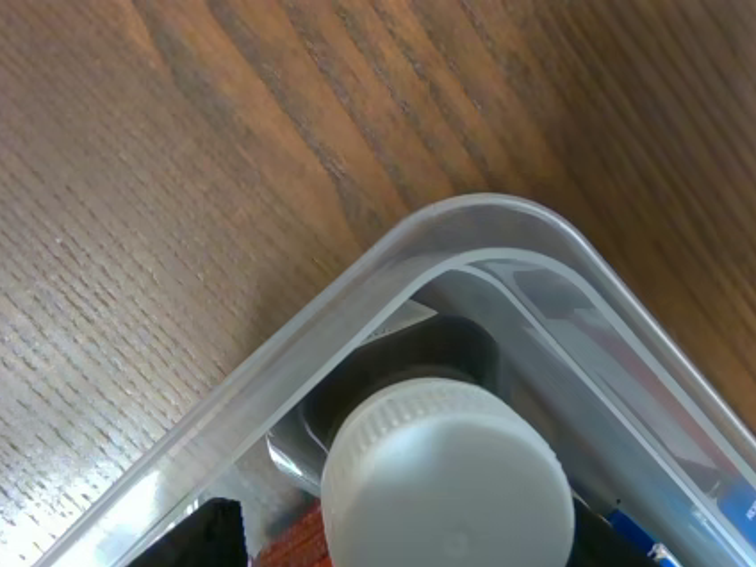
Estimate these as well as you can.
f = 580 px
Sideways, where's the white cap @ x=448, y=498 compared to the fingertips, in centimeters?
Right 0.9 centimetres
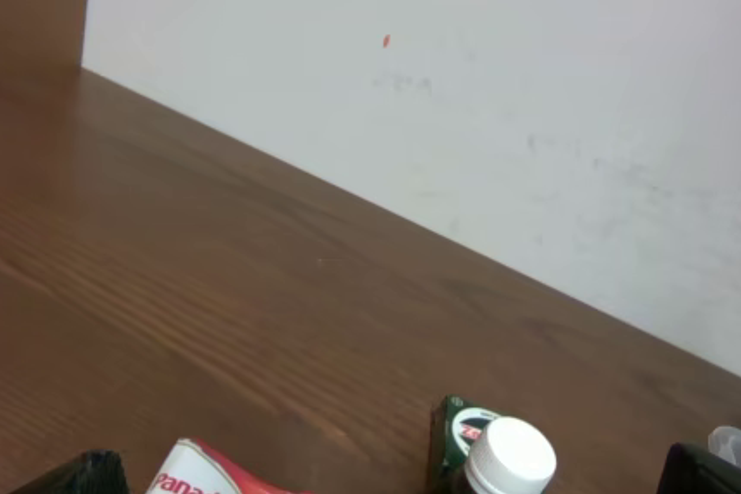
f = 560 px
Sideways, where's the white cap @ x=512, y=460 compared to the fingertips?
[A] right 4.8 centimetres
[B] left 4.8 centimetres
[A]
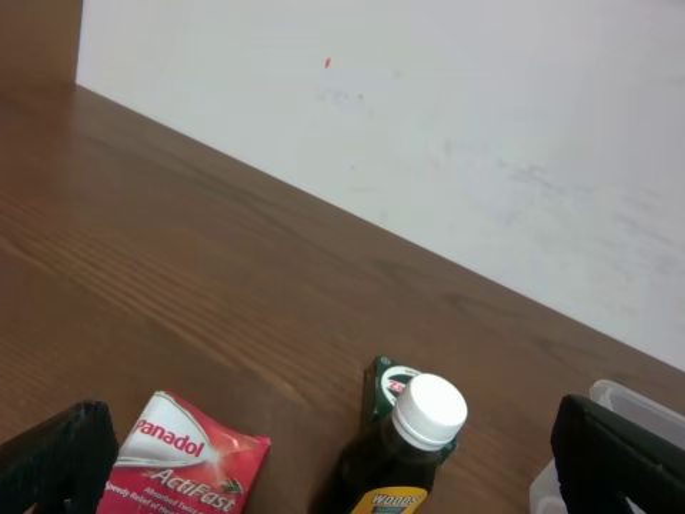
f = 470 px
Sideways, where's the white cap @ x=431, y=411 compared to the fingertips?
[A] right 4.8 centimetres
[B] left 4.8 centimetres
[A]
